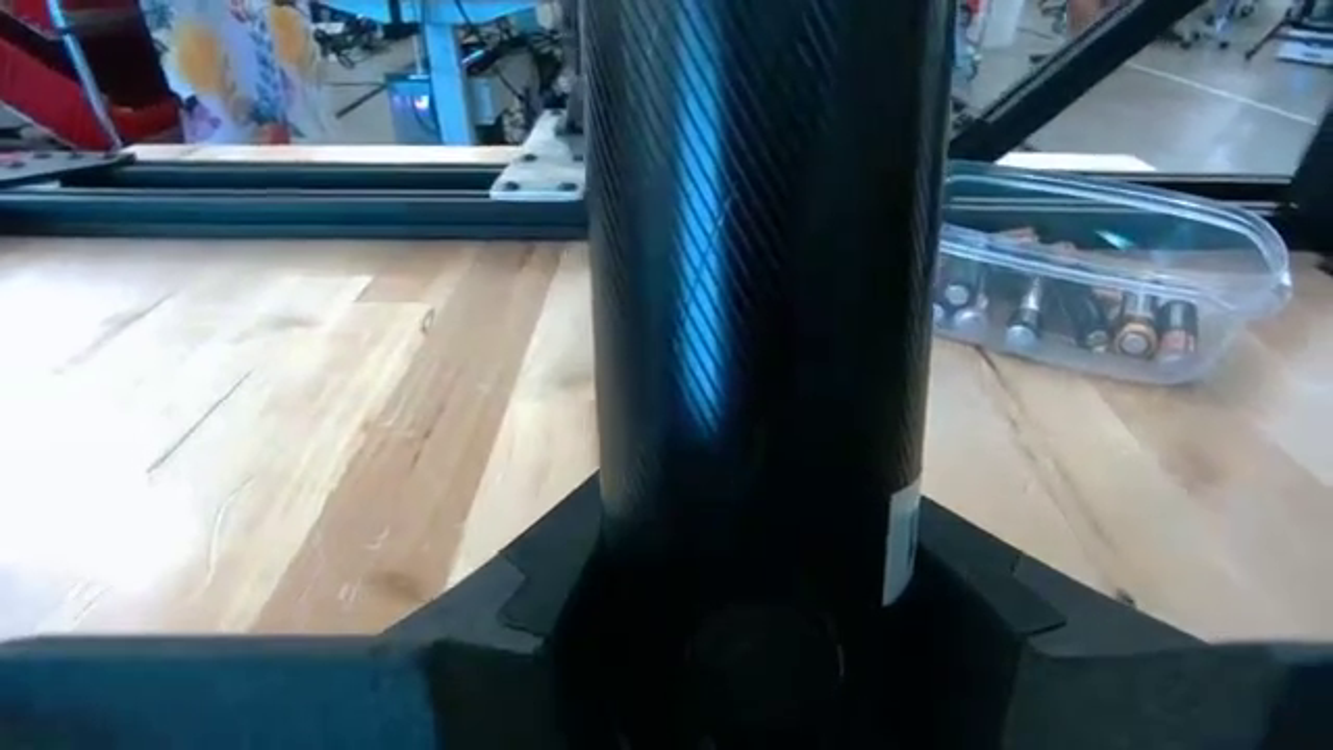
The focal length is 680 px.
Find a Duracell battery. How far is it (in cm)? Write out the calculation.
Position in the image: (1136, 321)
Edges: (1136, 294), (1136, 357)
Span in the image = 357 − 294 = 63 px
True span ≈ 2.4 cm
Distance = focal length × true span ÷ span in the image = 680 × 2.4 ÷ 63 = 25.9 cm
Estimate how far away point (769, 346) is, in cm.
6.3
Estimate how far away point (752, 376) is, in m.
0.064
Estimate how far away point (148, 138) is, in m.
2.303
